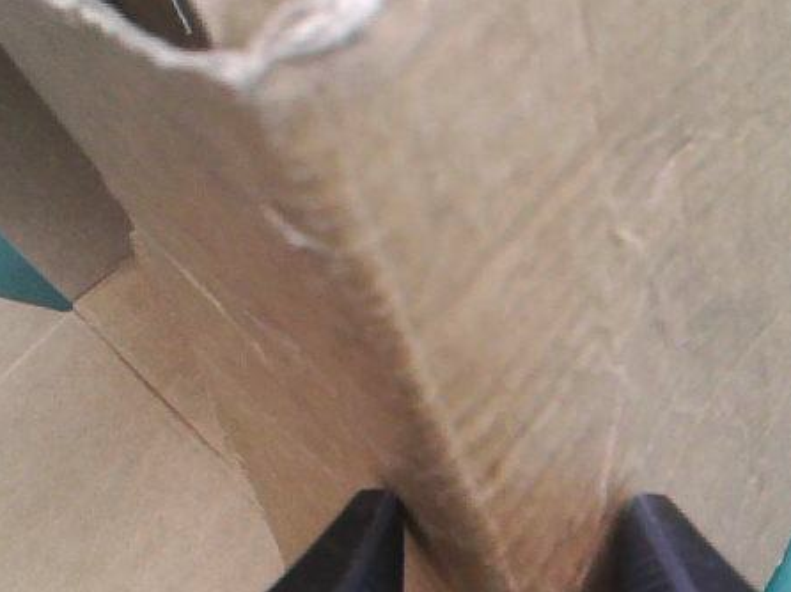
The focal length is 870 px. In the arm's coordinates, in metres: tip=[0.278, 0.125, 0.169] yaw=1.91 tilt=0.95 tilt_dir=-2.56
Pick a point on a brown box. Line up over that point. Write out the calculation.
Brown box: at (561, 210)
Going straight down, the gripper lands at: (513, 555)
Offset right in the image ≈ 0.020 m
Offset up in the image ≈ 0.020 m
Image right, in the arm's axes = (cos(yaw), sin(yaw)) = (cos(1.91), sin(1.91)) = (-0.333, 0.943)
Image up, in the arm's axes = (-sin(yaw), cos(yaw)) = (-0.943, -0.333)
Move = offset right × image right + offset up × image up = 0.020 × (-0.333, 0.943) + 0.020 × (-0.943, -0.333) = (-0.026, 0.012) m
New position = tip + move = (0.278, 0.125) + (-0.026, 0.012) = (0.252, 0.137) m
Distance to move = √((-0.026)² + 0.012²) = 0.029 m
Lined up before moving (within 0.02 m)? 0.029 ≥ 0.02, so no
